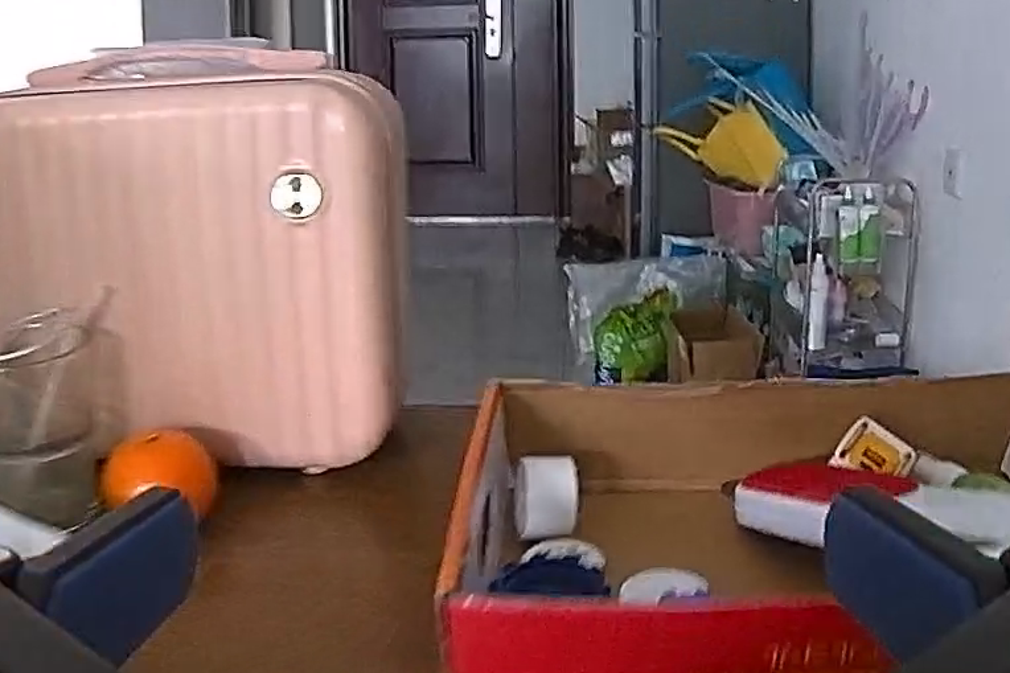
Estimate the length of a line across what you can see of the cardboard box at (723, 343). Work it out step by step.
True size ≈ 24.2 cm
Edges: (668, 343), (764, 343)
Size in pixels = 764 - 668 = 96 px
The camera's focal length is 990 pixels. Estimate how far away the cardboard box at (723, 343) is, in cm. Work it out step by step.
Distance = focal length * true size / size in pixels = 990 * 24.2 / 96 = 249.6 cm
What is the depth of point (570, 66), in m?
4.818
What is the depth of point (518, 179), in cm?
496.2
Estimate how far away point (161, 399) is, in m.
0.566
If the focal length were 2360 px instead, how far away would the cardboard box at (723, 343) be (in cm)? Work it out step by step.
Distance = focal length * true size / size in pixels = 2360 * 24.2 / 96 = 594.9 cm
